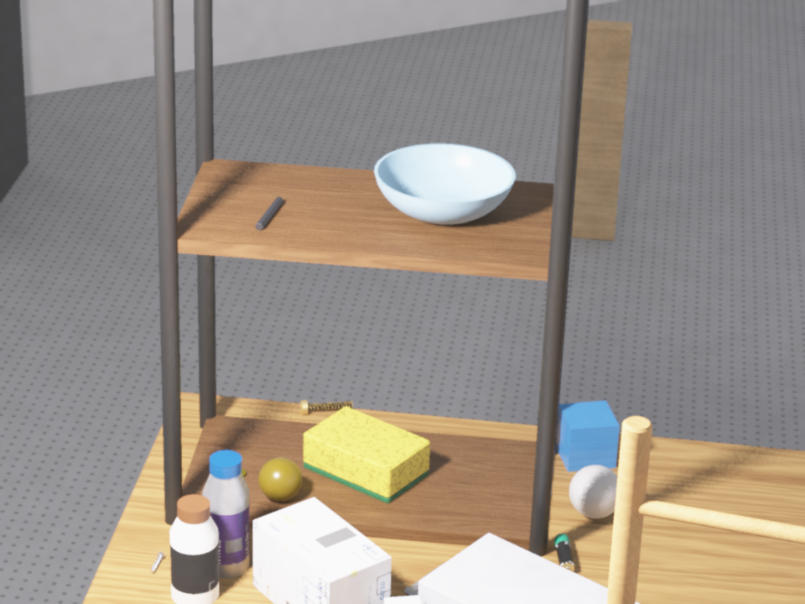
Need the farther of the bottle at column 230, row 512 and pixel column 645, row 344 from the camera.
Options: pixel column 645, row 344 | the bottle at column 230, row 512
pixel column 645, row 344
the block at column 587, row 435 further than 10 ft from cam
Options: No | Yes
No
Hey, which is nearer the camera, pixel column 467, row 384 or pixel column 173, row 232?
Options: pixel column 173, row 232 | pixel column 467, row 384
pixel column 173, row 232
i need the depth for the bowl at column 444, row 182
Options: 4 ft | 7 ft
7 ft
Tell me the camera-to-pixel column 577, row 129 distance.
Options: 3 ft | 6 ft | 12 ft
6 ft
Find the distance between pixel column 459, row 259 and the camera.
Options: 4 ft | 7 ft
7 ft
